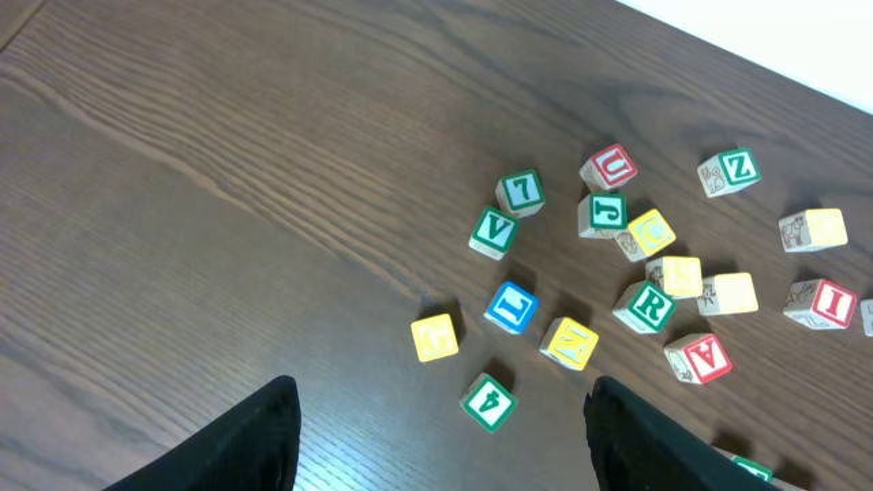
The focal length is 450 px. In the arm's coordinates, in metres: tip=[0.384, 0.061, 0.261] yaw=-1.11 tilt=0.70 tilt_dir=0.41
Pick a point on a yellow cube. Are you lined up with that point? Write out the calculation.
Yellow cube: pixel (434, 338)
Spot straight below the gripper: (422, 368)
Offset right in the image ≈ 0.008 m
Offset up in the image ≈ 0.022 m
Image right, in the arm's axes = (cos(yaw), sin(yaw)) = (cos(-1.11), sin(-1.11)) = (0.445, -0.896)
Image up, in the arm's axes = (-sin(yaw), cos(yaw)) = (0.896, 0.445)
Move = offset right * image right + offset up * image up = 0.008 * (0.445, -0.896) + 0.022 * (0.896, 0.445) = (0.023, 0.003) m
New position = tip + move = (0.384, 0.061) + (0.023, 0.003) = (0.407, 0.064) m
Length of the move = sqrt(0.023^2 + 0.003^2) = 0.023 m
Lined up (within 0.02 m)? 0.023 >= 0.02, so no
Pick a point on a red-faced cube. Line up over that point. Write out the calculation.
Red-faced cube: pixel (696, 353)
Spot straight below the gripper: (422, 368)
Offset right in the image ≈ 0.206 m
Offset up in the image ≈ 0.012 m
Image right, in the arm's axes = (cos(yaw), sin(yaw)) = (cos(-1.11), sin(-1.11)) = (0.445, -0.896)
Image up, in the arm's axes = (-sin(yaw), cos(yaw)) = (0.896, 0.445)
Move = offset right * image right + offset up * image up = 0.206 * (0.445, -0.896) + 0.012 * (0.896, 0.445) = (0.102, -0.179) m
New position = tip + move = (0.384, 0.061) + (0.102, -0.179) = (0.486, -0.118) m
Length of the move = sqrt(0.102^2 + (-0.179)^2) = 0.206 m
Lined up before moving (within 0.02 m)? 0.206 >= 0.02, so no
